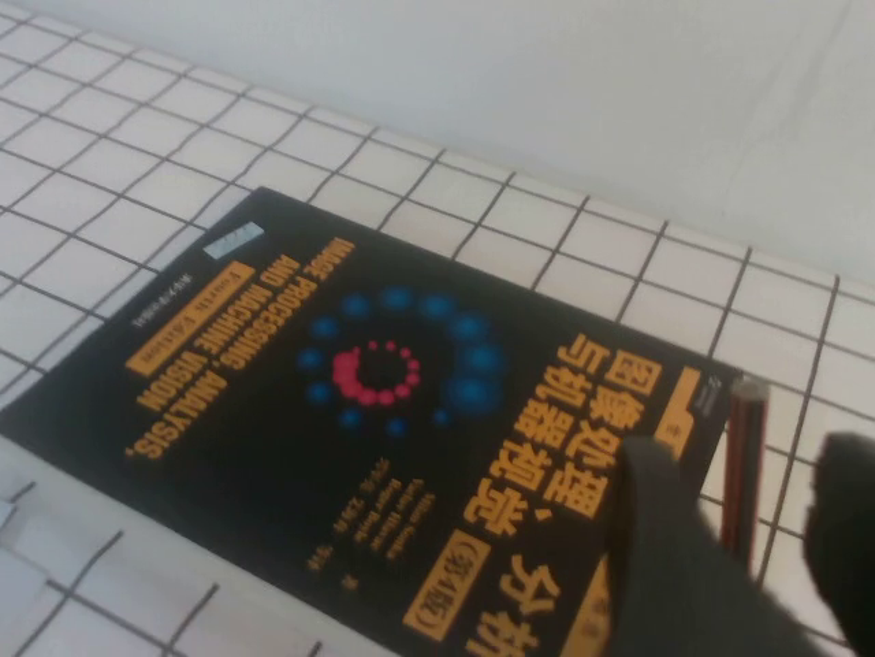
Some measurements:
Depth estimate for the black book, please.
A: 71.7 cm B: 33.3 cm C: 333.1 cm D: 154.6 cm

B

